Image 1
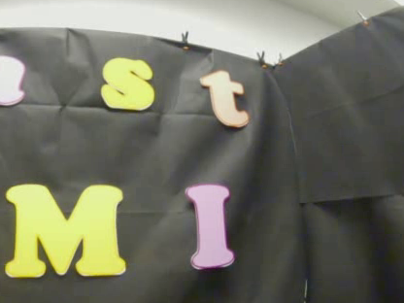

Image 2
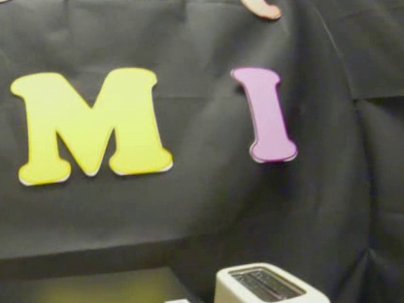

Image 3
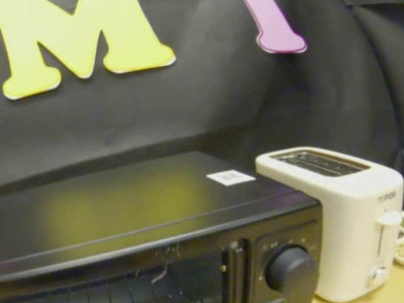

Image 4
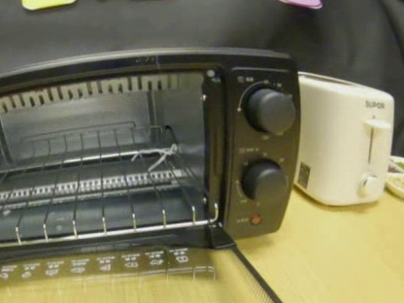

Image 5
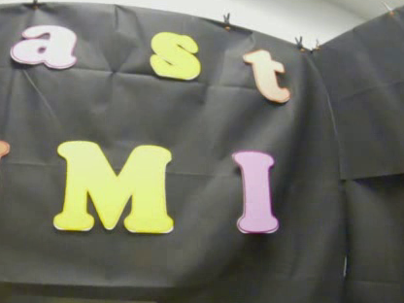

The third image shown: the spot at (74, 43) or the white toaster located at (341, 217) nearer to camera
white toaster located at (341, 217)

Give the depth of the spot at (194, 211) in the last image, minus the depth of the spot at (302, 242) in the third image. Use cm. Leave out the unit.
73.5

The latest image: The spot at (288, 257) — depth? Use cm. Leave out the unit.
99.5

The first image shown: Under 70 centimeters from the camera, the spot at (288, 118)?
nope

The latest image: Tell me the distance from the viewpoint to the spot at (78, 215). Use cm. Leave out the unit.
79.5

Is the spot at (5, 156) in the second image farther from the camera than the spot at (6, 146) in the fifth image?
nope

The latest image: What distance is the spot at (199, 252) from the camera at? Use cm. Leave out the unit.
87.5

